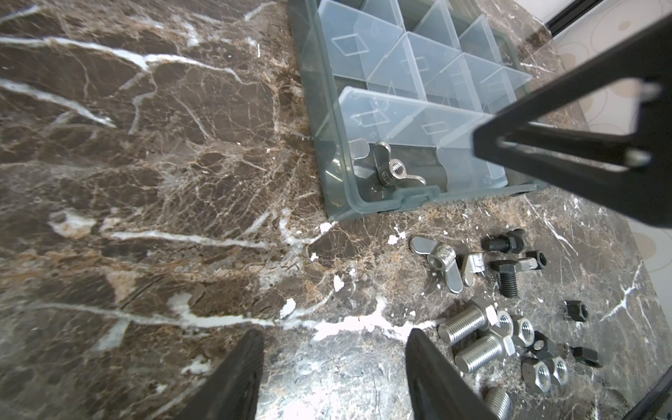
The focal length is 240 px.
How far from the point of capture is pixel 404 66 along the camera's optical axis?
7.43 inches

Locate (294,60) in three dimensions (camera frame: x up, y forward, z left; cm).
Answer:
(12.1, 20.6, 3.3)

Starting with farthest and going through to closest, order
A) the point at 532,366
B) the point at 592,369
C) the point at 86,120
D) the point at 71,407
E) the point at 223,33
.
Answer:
1. the point at 592,369
2. the point at 532,366
3. the point at 223,33
4. the point at 86,120
5. the point at 71,407

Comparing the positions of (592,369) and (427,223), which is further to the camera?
(592,369)

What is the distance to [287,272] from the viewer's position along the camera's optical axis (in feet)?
0.516

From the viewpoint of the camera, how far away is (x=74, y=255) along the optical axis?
11.5 centimetres

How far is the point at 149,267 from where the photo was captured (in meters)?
0.126

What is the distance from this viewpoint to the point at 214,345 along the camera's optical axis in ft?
0.426

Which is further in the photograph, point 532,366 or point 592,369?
point 592,369

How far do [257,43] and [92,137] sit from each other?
5.19 inches

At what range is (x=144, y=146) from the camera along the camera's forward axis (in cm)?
13.9

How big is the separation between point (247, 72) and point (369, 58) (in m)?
0.104

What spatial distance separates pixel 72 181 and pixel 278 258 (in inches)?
4.47

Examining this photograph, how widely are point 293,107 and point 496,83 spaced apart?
0.231 m

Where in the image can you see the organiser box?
(341, 203)

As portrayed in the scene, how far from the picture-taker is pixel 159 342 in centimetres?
12.0

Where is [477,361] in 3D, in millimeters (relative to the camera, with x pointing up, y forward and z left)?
(-116, 191, -118)

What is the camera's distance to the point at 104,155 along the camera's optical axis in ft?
0.426
